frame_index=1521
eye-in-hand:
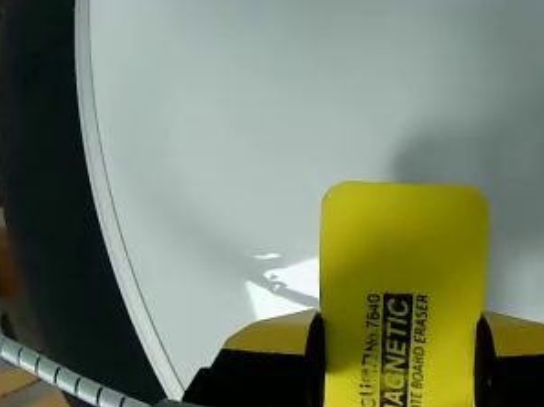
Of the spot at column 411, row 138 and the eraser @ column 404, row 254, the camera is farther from the spot at column 411, row 138.
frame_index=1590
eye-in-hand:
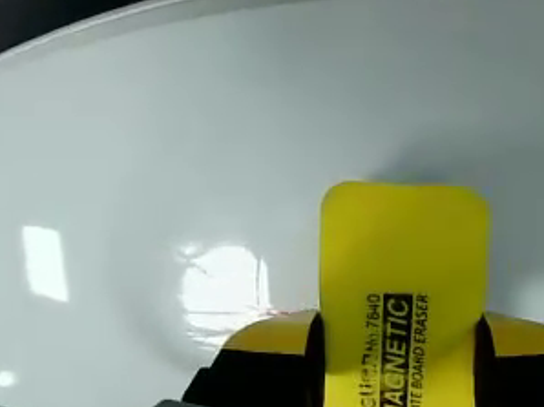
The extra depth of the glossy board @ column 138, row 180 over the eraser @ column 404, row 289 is 8.8 centimetres.
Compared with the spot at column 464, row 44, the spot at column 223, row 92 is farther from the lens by 3.6 centimetres.
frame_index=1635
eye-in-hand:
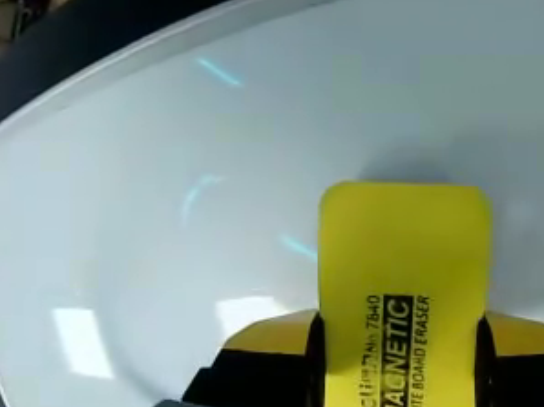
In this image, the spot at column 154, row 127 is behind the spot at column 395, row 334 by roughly 7.0 centimetres.
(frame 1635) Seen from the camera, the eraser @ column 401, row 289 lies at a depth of 9.5 centimetres.
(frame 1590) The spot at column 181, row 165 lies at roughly 17.5 centimetres from the camera.
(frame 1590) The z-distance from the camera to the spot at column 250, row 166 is 16.3 centimetres.
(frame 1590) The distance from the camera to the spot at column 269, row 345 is 9.0 centimetres.
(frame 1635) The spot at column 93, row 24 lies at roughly 18.8 centimetres from the camera.
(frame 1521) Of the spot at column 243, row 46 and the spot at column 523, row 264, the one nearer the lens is the spot at column 523, row 264.
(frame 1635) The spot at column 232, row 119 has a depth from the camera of 15.0 centimetres.
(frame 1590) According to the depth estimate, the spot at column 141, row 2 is 18.1 centimetres from the camera.
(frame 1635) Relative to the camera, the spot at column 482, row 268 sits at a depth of 8.8 centimetres.
